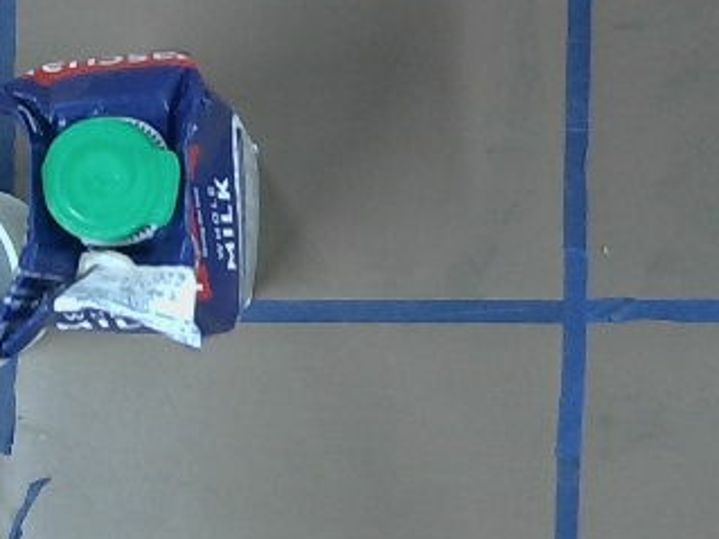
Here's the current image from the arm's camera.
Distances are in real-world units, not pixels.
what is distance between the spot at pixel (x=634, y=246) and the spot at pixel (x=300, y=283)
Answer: 5.6 in
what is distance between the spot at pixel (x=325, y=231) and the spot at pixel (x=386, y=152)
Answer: 1.7 in
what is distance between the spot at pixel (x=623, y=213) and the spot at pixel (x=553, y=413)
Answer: 3.5 in
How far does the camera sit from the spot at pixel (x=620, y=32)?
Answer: 18.0 in
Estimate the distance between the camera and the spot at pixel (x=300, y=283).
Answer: 17.7 in
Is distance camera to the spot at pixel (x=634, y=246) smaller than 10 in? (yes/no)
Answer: no
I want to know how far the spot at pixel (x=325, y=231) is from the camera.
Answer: 17.7 in
